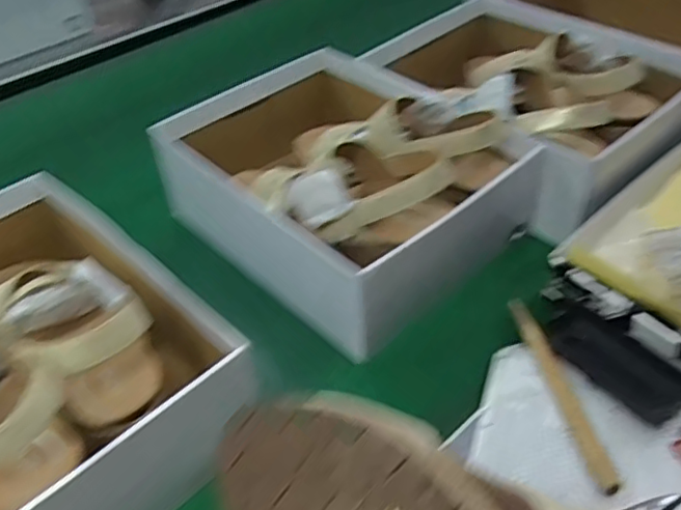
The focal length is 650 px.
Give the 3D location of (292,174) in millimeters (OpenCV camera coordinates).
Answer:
(-47, -78, 629)

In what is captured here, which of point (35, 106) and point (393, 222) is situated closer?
point (393, 222)

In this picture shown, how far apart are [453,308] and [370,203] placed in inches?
5.61

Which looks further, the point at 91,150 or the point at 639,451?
the point at 91,150

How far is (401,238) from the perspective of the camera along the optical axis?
1.815 feet

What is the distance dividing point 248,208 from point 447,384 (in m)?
0.221

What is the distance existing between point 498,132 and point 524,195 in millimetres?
66

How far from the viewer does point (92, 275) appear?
0.474 metres

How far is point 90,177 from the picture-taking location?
791 millimetres

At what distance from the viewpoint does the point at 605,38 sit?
2.420ft

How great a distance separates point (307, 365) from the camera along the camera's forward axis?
641 mm

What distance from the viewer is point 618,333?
519 mm

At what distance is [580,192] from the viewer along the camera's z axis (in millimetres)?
588

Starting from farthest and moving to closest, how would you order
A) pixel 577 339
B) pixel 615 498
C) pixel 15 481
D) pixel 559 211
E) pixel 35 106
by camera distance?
pixel 35 106 > pixel 559 211 > pixel 577 339 > pixel 615 498 > pixel 15 481

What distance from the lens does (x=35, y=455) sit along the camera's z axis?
410 mm

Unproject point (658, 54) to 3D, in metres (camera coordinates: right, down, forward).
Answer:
(0.349, -0.220, 0.714)

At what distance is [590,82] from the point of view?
2.137 ft

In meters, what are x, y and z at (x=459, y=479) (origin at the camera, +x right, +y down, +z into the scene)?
(0.051, 0.097, 0.280)

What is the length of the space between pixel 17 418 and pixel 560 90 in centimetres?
56.9

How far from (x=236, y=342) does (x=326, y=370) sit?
195 millimetres

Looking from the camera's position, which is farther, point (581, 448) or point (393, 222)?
point (393, 222)

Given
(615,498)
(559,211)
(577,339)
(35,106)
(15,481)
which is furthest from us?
(35,106)

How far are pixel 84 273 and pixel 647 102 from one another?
1.888ft
